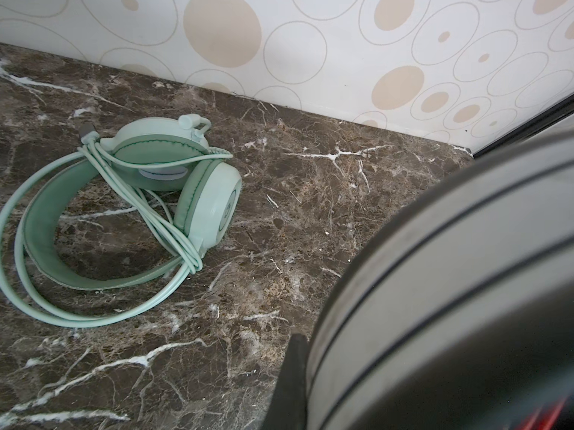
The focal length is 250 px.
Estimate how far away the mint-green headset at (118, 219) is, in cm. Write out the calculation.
Physical span ≈ 17.5 cm
Opposite edges: (59, 158), (180, 283)
Span in the image = √((180 - 59)² + (283 - 158)²) = 174 px
Distance from the camera = focal length · physical span / span in the image = 250 · 17.5 / 174 = 25.1 cm
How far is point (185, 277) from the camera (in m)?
0.288
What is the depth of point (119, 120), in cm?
34.6
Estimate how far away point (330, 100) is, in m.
0.509
